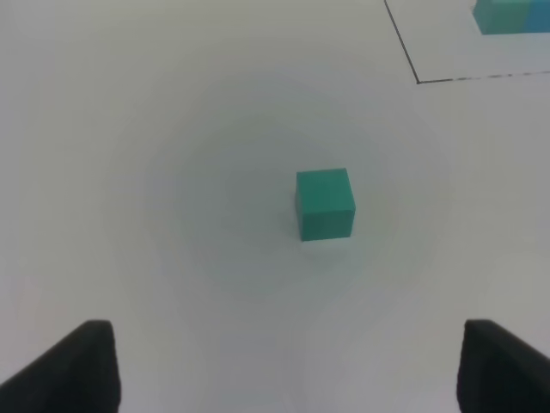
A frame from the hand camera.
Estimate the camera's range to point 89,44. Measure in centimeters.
56.9
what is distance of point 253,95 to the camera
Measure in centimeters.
52.4
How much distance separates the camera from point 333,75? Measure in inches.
21.3
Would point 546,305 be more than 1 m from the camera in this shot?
no
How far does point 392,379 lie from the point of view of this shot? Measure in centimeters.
36.0
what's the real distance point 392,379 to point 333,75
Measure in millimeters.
310
